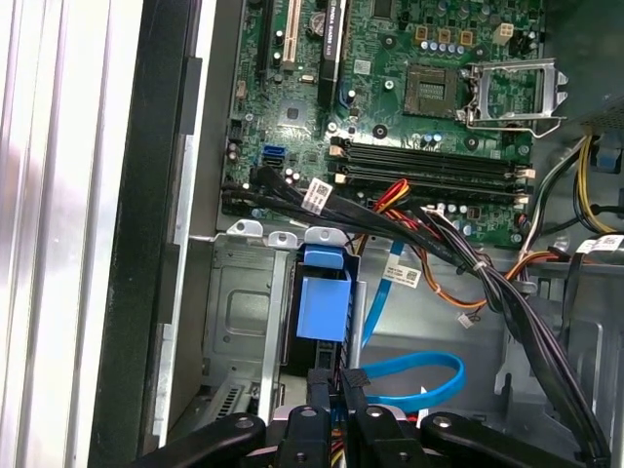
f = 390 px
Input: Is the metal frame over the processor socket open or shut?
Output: open
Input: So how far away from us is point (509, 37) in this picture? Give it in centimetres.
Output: 30.6
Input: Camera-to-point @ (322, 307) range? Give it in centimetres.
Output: 16.6
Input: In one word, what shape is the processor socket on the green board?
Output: square
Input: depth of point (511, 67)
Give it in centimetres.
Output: 30.3
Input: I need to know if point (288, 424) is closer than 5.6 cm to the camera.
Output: no
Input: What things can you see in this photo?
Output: A green circuit board, black memory slots, bundled cables with white labels, a blue plastic part, a flat blue cable, a metal case and a black gripper.
